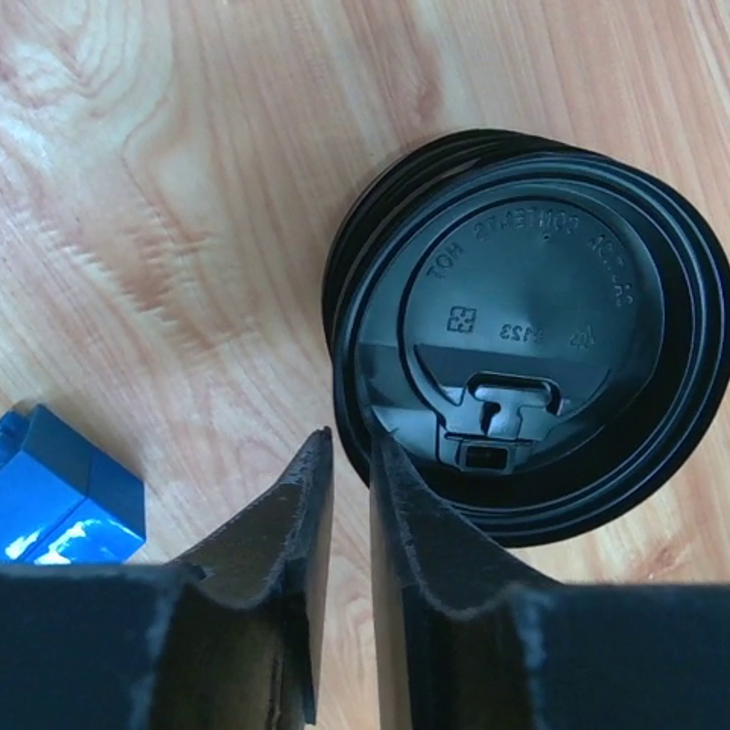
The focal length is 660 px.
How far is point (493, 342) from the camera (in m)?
0.16
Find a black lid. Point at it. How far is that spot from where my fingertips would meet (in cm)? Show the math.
Where the fingertips would meet: at (351, 448), depth: about 14.9 cm
Black lid: at (531, 311), depth: about 15.5 cm
Ahead = object depth - fingertip depth = 15.5 - 14.9 = 0.6 cm
Right of the fingertips: about 4.2 cm
Down from the fingertips: about -3.2 cm
Total distance = sqrt(ahead^2 + right^2 + down^2) = sqrt(0.6^2 + 4.2^2 + (-3.2)^2) = 5.3 cm
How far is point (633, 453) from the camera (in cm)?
16.1
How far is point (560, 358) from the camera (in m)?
0.16
